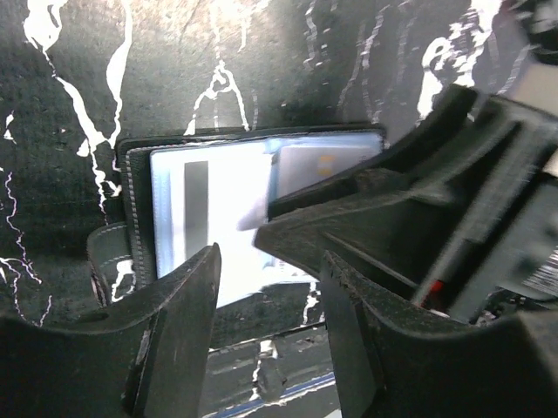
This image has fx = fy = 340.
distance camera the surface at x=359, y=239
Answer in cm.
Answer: around 15.8 centimetres
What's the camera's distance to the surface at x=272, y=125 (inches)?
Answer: around 7.3 inches
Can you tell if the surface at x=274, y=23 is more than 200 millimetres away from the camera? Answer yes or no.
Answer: no
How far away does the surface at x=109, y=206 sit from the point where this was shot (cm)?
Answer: around 16.1 centimetres
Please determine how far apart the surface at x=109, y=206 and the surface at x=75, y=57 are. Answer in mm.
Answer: around 65 millimetres
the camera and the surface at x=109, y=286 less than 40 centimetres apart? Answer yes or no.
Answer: yes
